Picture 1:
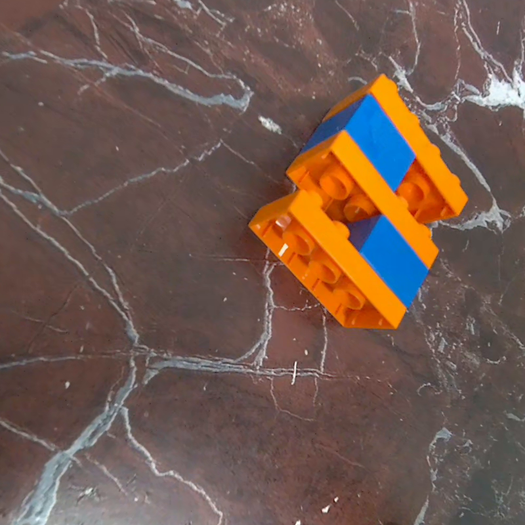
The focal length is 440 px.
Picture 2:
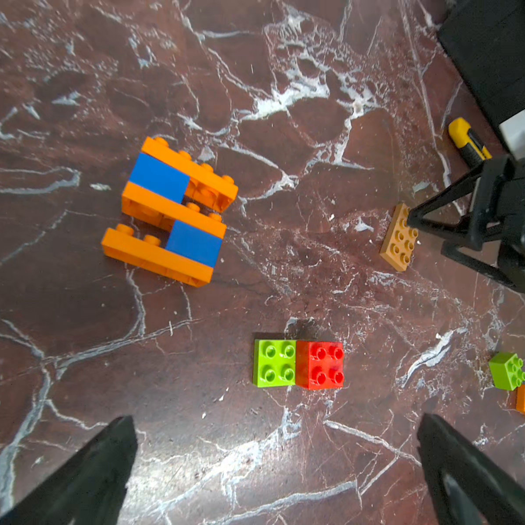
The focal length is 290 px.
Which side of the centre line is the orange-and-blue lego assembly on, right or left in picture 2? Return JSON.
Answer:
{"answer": "left"}
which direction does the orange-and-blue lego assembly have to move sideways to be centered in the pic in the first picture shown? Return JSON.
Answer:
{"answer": "left"}
